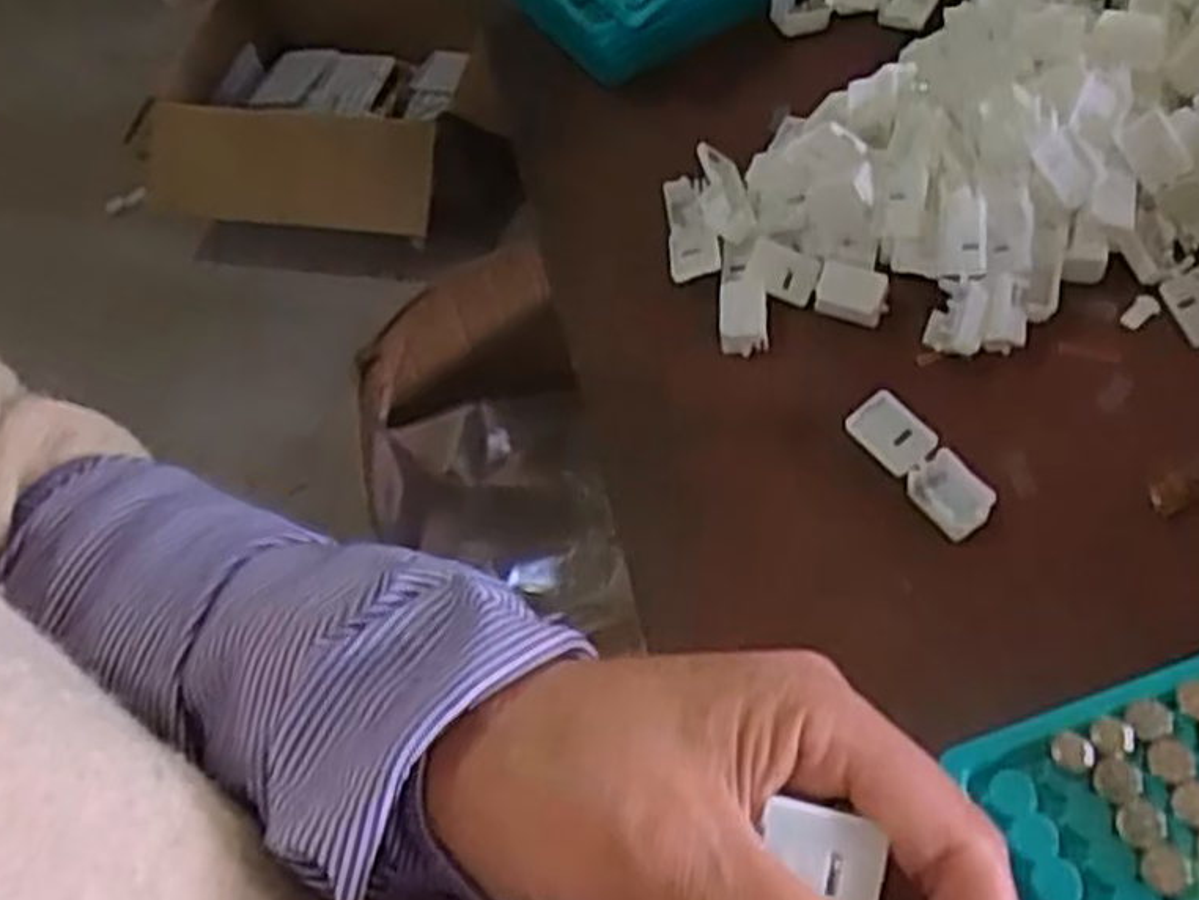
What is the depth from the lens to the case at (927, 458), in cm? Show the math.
Opposite edges: (861, 403), (983, 526)
Physical size across the line of sight: about 5.9 cm
Size in pixels = sqrt((983 - 861)^2 + (526 - 403)^2) = 173 px
Focal length: about 1170 px
Depth = focal length * physical size / size in pixels = 1170 * 5.9 / 173 = 39.9 cm
